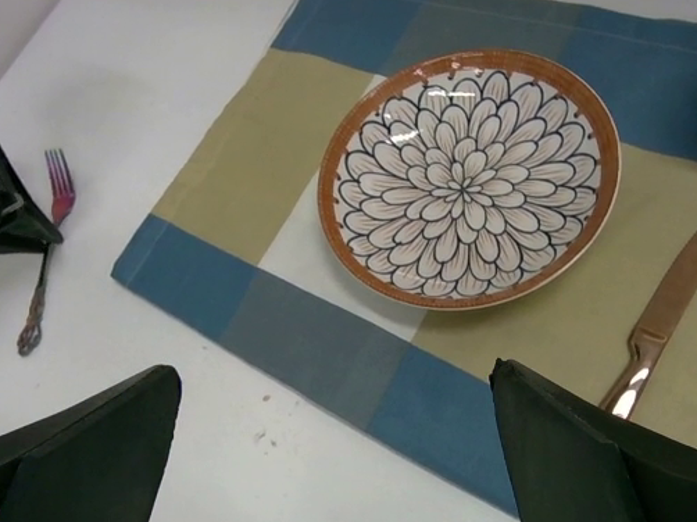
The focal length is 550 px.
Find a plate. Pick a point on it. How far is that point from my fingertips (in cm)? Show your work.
Where the fingertips would meet: at (334, 376), depth ≈ 14.9 cm
Plate: at (469, 175), depth ≈ 40.0 cm
Ahead = object depth − fingertip depth = 40.0 − 14.9 = 25.1 cm
Right of the fingertips ≈ 9.0 cm
Down from the fingertips ≈ -11.4 cm
Straight-line distance = √(ahead² + right² + down²) = √(25.1² + 9.0² + (-11.4)²) = 29.0 cm
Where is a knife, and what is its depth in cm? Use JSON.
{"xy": [654, 328], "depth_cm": 33.1}
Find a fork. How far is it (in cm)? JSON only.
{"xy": [60, 175], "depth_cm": 54.4}
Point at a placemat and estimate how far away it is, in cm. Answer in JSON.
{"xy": [229, 253], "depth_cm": 44.5}
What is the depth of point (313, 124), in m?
0.466
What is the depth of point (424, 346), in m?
0.369
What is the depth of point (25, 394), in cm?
46.7
